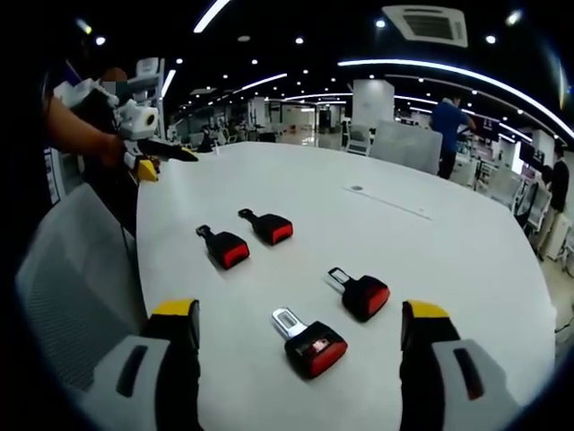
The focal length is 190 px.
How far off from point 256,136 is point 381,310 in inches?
221.30

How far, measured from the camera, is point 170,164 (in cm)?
108.6

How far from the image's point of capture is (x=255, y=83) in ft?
15.752

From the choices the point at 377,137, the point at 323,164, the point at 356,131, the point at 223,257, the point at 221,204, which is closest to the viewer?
the point at 223,257

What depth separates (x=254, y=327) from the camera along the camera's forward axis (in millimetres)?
191

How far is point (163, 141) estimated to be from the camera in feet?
1.002

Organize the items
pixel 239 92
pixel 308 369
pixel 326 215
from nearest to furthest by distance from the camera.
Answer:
pixel 308 369
pixel 326 215
pixel 239 92

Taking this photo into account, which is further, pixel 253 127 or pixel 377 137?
pixel 253 127

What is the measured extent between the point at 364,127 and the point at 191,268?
10.387 feet

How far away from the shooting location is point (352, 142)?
2727 mm

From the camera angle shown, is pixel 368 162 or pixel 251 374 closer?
pixel 251 374

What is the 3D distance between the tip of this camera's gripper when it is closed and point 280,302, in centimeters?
10.9

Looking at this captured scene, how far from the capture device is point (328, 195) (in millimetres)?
520

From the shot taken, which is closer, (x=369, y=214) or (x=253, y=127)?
(x=369, y=214)

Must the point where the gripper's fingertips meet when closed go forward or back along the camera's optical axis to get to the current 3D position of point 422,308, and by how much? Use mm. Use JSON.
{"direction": "back", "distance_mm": 46}

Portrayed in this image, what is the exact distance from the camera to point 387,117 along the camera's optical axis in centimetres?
399.6

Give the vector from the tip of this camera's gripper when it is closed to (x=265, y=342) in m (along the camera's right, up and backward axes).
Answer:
(-0.035, -0.069, -0.049)

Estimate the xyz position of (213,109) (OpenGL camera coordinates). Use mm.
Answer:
(-2761, 3819, -5293)

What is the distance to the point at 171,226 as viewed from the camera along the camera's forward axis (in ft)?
1.252

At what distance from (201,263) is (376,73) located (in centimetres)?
568.6

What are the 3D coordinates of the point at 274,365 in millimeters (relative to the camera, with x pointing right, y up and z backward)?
(-19, -146, -150)

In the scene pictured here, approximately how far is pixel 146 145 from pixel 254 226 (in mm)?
289

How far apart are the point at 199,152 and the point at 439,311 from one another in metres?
1.719

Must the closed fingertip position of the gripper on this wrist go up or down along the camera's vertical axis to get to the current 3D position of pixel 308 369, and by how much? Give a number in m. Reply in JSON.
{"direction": "down", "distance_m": 0.069}

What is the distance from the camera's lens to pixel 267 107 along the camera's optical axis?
223.08 inches

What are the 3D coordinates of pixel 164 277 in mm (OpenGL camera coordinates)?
(-208, -91, -245)

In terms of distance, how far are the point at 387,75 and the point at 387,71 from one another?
23.7 centimetres
